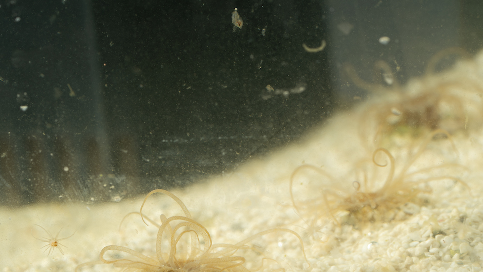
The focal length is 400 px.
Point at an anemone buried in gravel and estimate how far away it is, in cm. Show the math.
Pixel: (183, 262)
Opposite edges: (76, 269), (304, 251)
Apparent span = √((304 - 76)² + (269 - 251)²) = 229 px
True span ≈ 7.5 cm
Depth = focal length · true span / apparent span = 400 · 7.5 / 229 = 13.1 cm
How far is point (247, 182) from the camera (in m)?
0.16
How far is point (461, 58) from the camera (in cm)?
16.4
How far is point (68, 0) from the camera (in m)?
0.14
